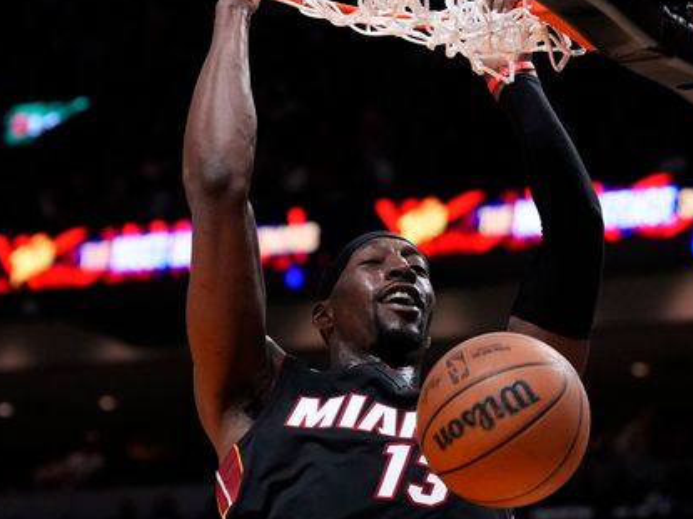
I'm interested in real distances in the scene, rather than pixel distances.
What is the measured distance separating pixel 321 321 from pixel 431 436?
2.87 feet

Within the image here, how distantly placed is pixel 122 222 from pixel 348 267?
13214 mm

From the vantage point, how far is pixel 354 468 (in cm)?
409

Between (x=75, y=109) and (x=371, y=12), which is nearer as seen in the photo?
(x=371, y=12)

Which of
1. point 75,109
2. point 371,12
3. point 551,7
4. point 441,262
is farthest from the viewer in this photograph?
point 75,109

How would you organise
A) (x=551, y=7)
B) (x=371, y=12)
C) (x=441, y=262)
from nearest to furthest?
1. (x=551, y=7)
2. (x=371, y=12)
3. (x=441, y=262)

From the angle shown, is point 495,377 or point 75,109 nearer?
point 495,377

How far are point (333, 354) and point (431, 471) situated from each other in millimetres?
642

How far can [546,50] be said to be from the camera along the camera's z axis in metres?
4.44

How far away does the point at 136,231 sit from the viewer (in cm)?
1752

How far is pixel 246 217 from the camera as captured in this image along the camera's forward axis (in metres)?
4.21

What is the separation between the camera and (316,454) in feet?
13.5

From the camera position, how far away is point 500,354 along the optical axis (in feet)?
12.7

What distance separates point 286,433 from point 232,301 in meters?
0.30

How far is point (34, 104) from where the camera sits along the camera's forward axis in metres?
23.6

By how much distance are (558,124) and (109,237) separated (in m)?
13.4

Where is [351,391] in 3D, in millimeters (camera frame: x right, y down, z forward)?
(11, 284, 4280)

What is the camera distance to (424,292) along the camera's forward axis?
4.47m

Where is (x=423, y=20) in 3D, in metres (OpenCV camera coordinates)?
(0.17, -0.54, 4.53)

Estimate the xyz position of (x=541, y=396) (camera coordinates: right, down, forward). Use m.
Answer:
(0.37, 0.26, 3.80)

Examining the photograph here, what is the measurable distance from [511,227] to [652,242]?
3.72ft

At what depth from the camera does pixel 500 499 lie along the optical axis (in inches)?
150

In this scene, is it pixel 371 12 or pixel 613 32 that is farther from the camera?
pixel 371 12
